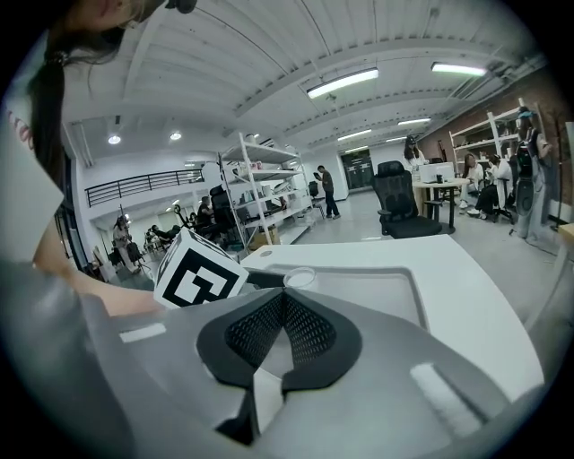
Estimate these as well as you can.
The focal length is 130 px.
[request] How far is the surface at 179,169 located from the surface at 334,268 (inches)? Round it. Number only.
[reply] 330
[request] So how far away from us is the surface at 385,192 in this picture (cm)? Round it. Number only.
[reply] 125
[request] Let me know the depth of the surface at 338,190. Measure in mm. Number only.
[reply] 5776
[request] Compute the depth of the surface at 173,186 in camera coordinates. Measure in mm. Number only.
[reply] 5415
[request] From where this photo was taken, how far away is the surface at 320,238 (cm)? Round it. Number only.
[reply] 250
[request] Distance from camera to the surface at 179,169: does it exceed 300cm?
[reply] Yes
